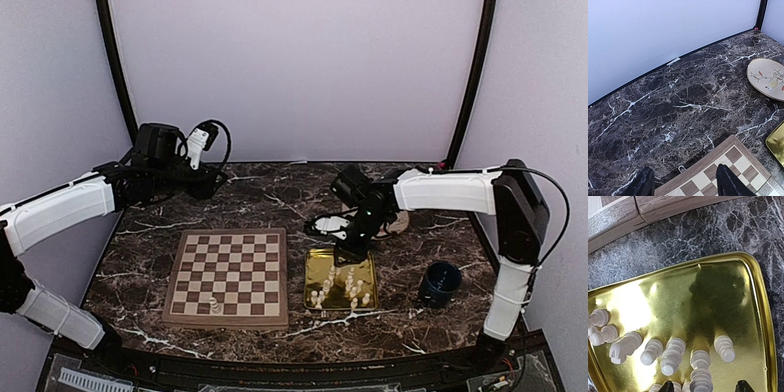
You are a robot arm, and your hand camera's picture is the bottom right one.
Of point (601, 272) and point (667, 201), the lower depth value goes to point (667, 201).
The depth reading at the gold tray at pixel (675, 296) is 13.9 cm.
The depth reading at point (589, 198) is 11.8 cm.
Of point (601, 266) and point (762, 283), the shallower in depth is point (762, 283).
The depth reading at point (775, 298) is 13.4 cm.
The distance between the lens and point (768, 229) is 13.1 cm.
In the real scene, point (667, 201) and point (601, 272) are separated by 8.7 cm, point to point.
